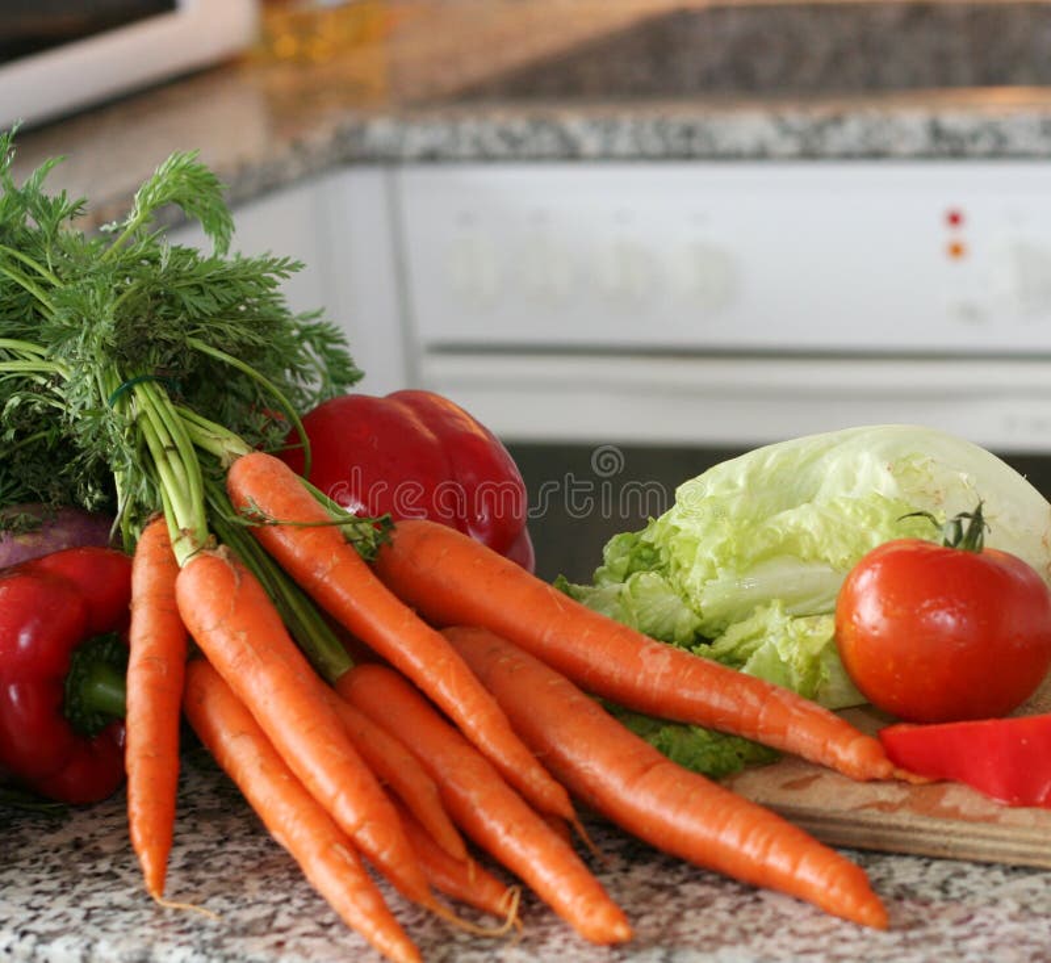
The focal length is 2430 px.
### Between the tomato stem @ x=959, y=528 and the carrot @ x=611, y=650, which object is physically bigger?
carrot

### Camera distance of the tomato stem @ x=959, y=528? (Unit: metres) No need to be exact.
0.79

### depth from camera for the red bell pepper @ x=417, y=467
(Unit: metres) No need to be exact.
0.90

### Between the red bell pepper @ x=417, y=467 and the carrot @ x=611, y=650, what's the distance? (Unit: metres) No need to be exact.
0.14

